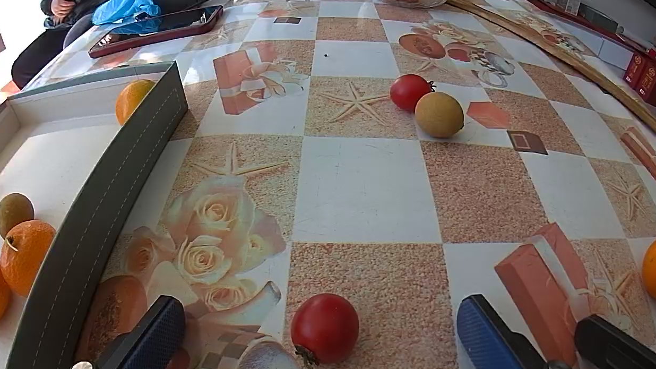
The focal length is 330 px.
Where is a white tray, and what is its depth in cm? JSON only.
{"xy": [63, 126], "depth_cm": 19.3}
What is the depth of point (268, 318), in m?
0.112
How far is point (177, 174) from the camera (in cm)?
15.6
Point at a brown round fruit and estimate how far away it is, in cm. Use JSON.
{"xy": [438, 114], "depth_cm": 15.7}
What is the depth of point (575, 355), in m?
0.094
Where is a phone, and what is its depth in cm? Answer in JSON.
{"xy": [158, 25], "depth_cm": 30.0}
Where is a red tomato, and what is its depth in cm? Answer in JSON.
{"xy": [324, 328], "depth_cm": 9.2}
